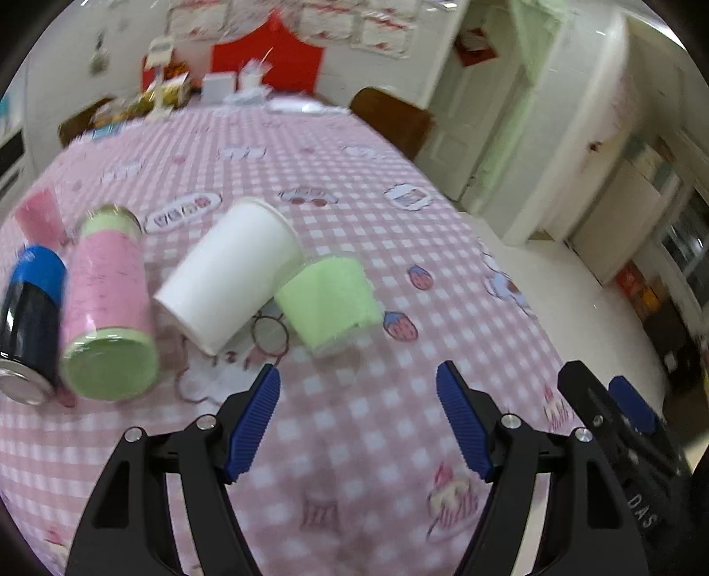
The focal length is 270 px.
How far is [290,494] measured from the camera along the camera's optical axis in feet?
0.40

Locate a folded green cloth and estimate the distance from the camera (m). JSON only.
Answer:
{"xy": [330, 301], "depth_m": 0.150}

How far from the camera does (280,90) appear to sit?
749mm

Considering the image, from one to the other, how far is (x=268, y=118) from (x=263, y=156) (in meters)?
0.23

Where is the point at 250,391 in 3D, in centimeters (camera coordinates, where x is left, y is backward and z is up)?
(4.0, -9.2, -3.5)

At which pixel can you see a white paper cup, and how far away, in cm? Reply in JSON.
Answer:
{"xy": [231, 275], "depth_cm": 14.2}

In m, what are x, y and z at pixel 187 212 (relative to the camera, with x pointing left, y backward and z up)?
(0.181, -0.243, 0.090)

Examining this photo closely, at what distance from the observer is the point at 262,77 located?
58.1cm

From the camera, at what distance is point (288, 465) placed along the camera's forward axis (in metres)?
0.13

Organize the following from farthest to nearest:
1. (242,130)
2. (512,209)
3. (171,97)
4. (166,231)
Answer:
1. (512,209)
2. (171,97)
3. (242,130)
4. (166,231)

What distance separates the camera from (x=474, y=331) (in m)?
0.23

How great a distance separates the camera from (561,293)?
175.8cm

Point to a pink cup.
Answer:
[40,217]

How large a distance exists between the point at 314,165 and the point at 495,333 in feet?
1.08

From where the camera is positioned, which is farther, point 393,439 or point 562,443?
point 393,439

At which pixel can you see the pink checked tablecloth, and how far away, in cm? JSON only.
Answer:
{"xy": [355, 213], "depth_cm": 30.5}

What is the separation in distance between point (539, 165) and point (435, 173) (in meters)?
0.92

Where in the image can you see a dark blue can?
[33,319]

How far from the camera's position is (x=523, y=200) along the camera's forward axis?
167.8 cm

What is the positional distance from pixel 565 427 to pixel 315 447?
23.4 cm

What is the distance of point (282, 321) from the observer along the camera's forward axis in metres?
0.19

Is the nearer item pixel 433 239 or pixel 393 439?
pixel 393 439
